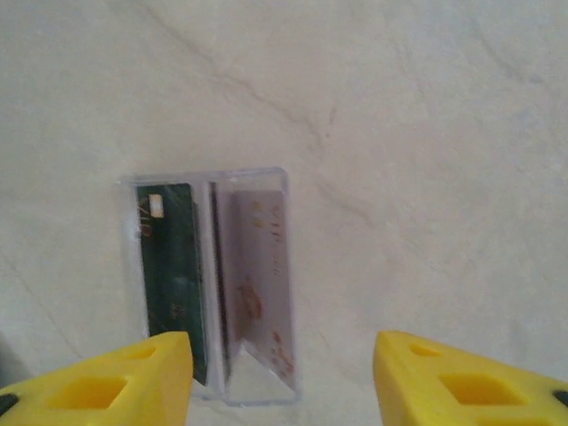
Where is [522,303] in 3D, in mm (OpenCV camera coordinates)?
(155, 59, 260)

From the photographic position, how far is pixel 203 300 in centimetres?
17.6

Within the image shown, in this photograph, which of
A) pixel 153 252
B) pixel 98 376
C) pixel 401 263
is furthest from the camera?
pixel 401 263

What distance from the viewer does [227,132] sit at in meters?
0.220

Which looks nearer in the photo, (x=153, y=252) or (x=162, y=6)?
(x=153, y=252)

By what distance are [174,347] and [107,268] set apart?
15.2cm

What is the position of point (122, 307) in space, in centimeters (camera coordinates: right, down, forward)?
(-9.0, 5.2, 21.8)

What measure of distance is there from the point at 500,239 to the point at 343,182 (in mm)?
110

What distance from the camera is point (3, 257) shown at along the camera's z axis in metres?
0.205

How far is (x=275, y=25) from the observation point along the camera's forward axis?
8.64 inches

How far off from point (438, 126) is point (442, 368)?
19.8 cm

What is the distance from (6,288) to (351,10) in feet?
0.805

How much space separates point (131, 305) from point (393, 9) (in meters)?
0.227

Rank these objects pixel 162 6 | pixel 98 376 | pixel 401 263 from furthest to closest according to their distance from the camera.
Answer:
1. pixel 401 263
2. pixel 162 6
3. pixel 98 376

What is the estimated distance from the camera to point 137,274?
21.8 cm

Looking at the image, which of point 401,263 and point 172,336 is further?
point 401,263

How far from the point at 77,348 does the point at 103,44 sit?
0.165 meters

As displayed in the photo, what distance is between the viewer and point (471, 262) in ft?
0.826

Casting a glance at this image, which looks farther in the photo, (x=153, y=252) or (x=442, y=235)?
(x=442, y=235)

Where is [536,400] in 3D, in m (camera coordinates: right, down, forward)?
(0.039, 0.029, 0.061)

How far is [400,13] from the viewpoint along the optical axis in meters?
0.231

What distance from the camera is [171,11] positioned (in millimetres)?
209

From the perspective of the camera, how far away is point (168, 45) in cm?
21.1
